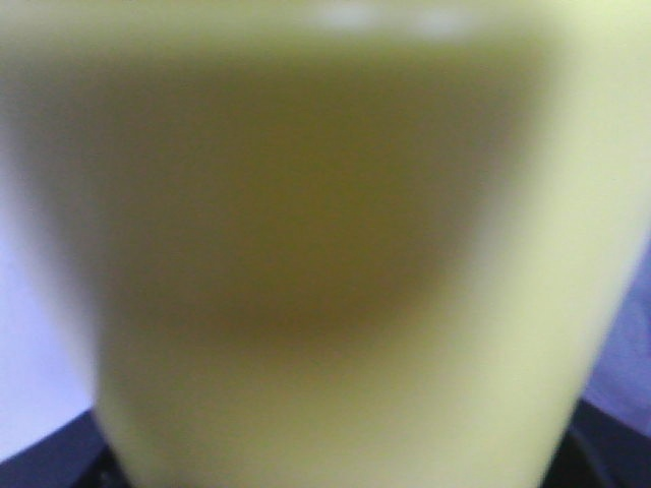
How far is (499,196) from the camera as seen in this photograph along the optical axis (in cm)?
10.0

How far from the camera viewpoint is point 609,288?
0.193m

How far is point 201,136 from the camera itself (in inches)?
3.31

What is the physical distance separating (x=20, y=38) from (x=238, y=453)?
101mm

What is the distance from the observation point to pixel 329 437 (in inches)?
3.68

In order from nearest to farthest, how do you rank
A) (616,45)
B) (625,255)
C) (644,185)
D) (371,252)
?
(371,252) → (616,45) → (644,185) → (625,255)

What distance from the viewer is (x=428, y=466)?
96 millimetres

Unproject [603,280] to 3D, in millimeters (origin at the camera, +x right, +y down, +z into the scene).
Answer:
(97, 16, 174)

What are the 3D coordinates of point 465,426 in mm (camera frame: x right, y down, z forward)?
(21, 28, 73)

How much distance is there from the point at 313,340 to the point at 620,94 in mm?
88

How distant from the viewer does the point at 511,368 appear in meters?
0.113

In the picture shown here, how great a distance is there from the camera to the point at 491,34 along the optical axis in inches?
3.75

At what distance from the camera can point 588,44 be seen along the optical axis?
0.108 meters

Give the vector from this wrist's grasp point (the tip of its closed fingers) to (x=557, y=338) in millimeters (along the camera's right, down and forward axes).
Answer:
(66, -1, 31)

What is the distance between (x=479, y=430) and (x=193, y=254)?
0.054 metres

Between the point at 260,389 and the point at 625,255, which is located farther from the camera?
the point at 625,255

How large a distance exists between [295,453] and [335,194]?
0.158 ft

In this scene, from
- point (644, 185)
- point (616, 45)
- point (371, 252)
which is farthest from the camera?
point (644, 185)

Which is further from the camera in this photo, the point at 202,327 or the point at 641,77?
the point at 641,77

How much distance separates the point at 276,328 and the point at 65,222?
58 millimetres

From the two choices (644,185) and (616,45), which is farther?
(644,185)

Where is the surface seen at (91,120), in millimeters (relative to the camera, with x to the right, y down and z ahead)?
(-43, -21, 94)

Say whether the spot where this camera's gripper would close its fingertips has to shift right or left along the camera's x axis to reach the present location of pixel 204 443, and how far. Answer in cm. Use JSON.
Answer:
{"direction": "left", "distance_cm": 1.9}

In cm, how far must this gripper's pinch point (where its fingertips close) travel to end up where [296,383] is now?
2.8

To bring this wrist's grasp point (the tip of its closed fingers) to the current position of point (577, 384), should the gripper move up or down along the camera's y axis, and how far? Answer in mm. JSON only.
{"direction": "down", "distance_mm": 23}

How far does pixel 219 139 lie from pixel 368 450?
0.206ft

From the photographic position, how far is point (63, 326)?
175 mm
